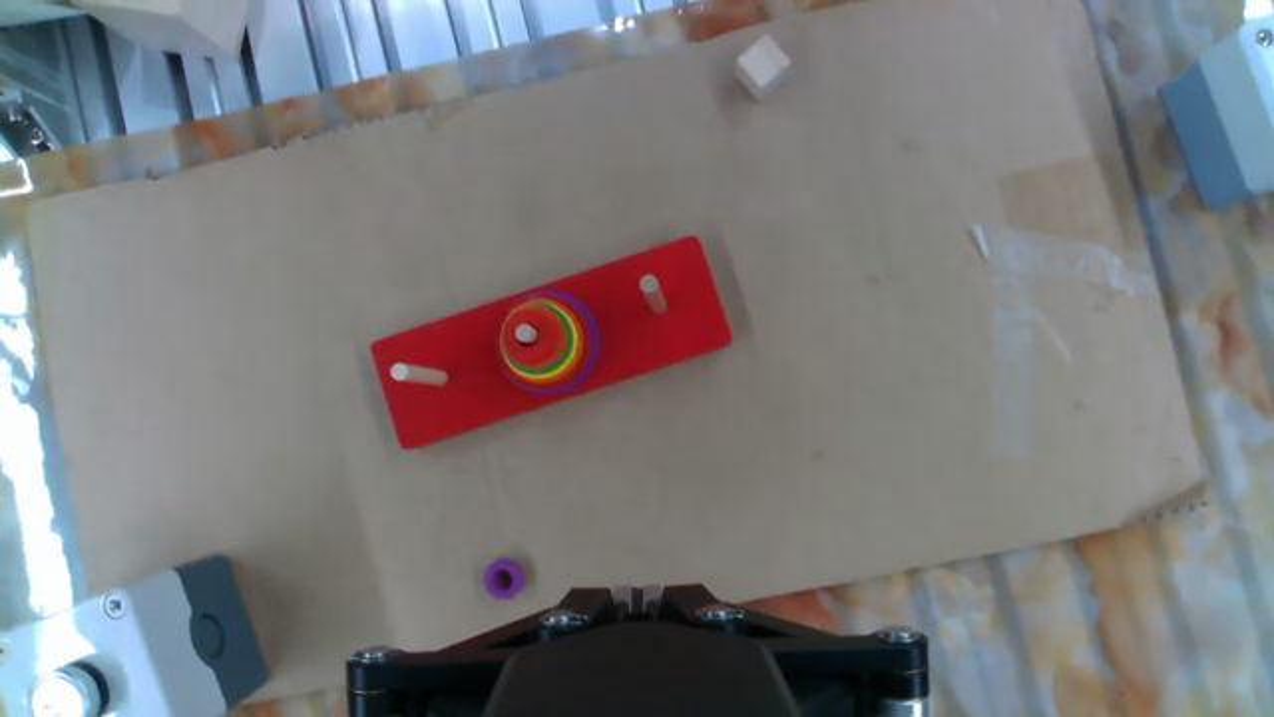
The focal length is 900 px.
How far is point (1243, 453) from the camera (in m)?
0.456
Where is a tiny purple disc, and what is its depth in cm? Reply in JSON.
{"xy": [504, 578], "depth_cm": 47.3}
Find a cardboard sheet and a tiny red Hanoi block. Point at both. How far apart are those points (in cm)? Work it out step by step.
Cardboard sheet: at (916, 359), depth ≈ 46.2 cm
Tiny red Hanoi block: at (532, 331), depth ≈ 40.4 cm
Offset in the image plane ≈ 19.1 cm
Depth offset = 46.2 - 40.4 = 5.8 cm
Straight-line distance = √(offset in the image plane² + depth offset²) = √(19.1² + 5.8²) = 20.0 cm
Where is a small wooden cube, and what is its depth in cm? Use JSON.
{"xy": [763, 72], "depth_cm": 45.6}
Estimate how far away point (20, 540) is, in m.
0.494
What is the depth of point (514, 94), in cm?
48.6
